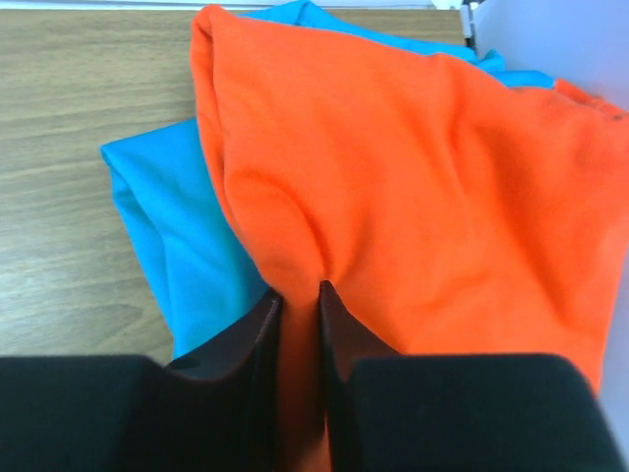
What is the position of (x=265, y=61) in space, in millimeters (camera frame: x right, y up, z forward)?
(-20, 68, 147)

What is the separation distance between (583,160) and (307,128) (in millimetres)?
141

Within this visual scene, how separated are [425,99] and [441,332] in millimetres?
107

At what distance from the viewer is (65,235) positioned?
16.5cm

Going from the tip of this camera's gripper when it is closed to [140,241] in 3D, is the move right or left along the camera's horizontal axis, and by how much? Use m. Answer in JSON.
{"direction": "left", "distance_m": 0.069}

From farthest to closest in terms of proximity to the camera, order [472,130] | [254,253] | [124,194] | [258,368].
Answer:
[472,130] > [124,194] > [254,253] > [258,368]

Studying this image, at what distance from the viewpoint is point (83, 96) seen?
6.55 inches

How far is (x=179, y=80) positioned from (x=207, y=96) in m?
0.041

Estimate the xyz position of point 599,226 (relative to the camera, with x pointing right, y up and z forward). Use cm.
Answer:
(14.5, 0.6, 19.6)

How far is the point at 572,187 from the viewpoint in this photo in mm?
191

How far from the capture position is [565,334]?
0.682 feet

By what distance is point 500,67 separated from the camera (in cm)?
23.9

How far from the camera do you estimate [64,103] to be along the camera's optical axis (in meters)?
0.164

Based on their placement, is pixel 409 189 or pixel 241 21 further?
pixel 409 189

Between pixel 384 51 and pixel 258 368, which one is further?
pixel 384 51

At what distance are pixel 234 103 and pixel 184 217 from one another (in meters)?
0.048

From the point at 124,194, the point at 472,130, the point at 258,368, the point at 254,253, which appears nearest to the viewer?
the point at 258,368

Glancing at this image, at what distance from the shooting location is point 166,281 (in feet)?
0.525

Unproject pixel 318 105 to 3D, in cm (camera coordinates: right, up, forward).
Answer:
(0.1, 5.4, 15.7)

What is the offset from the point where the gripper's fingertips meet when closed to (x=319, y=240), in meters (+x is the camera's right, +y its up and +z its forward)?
(0.007, 0.019, 0.004)

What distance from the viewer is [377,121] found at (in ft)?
0.552

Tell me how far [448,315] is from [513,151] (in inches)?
3.36

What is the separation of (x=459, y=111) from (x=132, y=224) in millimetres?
157

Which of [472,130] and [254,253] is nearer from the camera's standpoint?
[254,253]

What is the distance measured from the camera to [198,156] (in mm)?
161

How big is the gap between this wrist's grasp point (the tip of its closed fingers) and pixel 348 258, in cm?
2.5

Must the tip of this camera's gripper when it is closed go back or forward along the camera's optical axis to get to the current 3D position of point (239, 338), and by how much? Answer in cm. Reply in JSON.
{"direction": "back", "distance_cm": 5.9}
